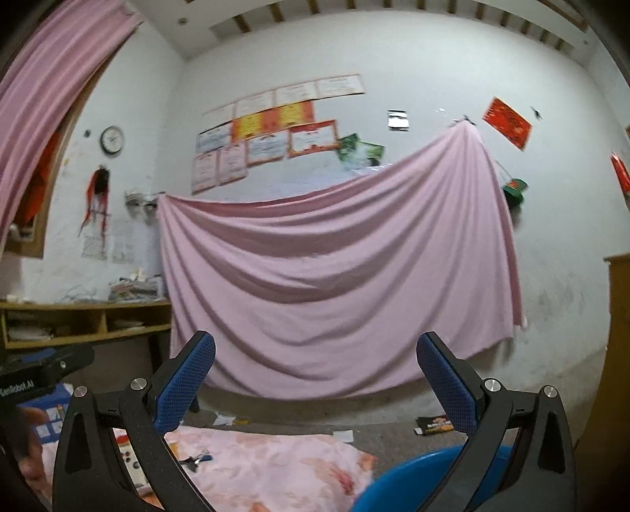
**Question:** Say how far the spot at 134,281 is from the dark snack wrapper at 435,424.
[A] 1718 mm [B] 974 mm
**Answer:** [A]

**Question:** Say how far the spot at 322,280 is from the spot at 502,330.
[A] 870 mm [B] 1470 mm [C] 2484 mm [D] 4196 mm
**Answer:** [A]

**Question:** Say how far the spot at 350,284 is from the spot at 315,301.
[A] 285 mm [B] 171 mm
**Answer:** [B]

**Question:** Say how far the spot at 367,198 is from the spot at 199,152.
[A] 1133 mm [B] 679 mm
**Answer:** [A]

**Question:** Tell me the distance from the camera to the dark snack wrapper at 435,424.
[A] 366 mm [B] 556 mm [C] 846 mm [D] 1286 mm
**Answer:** [C]

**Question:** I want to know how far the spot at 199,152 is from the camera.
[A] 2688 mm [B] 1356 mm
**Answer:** [B]

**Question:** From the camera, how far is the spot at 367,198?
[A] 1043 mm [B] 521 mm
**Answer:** [A]

